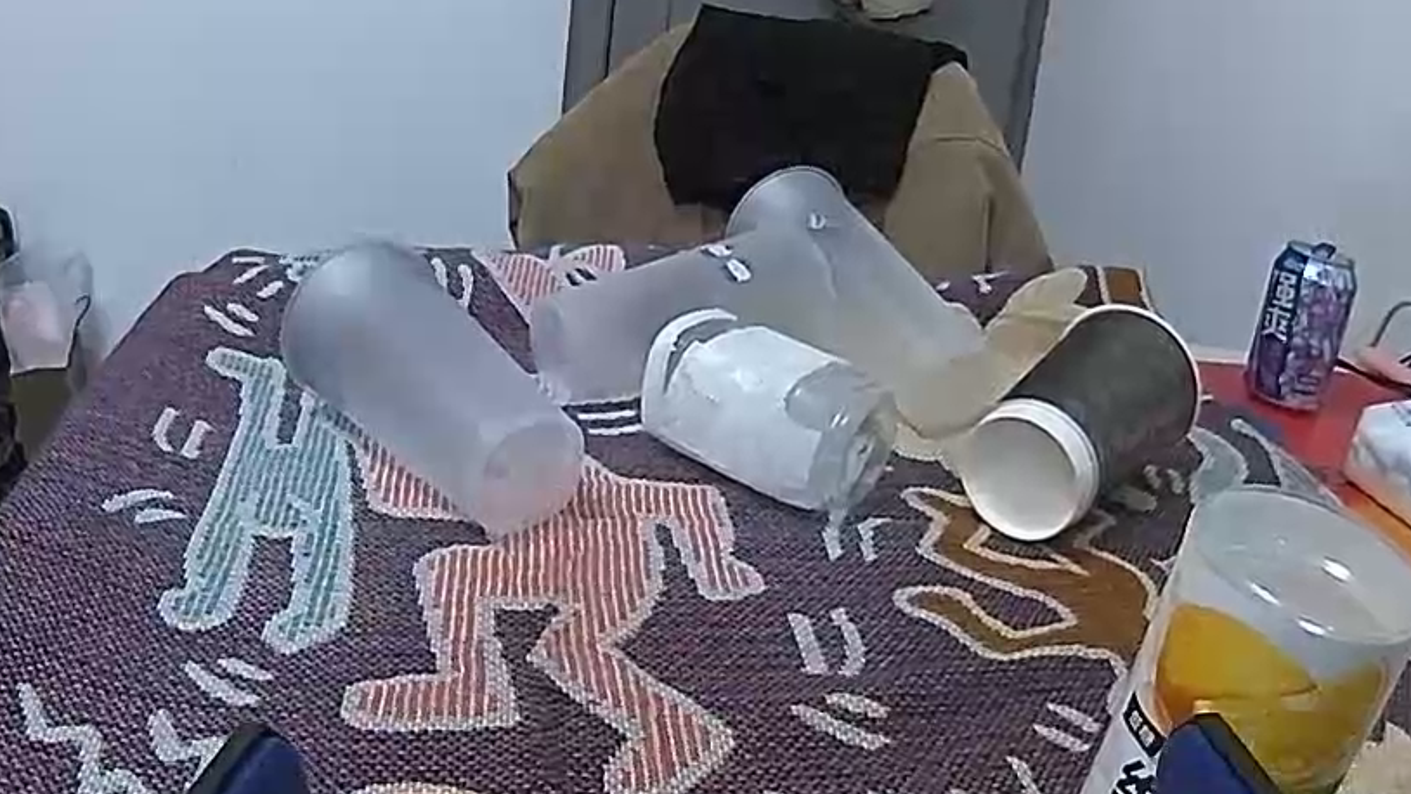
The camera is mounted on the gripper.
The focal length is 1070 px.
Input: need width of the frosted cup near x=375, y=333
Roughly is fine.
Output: 3 inches
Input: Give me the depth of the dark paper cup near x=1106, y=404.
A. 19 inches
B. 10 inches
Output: A
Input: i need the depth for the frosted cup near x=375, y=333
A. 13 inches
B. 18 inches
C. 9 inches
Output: B
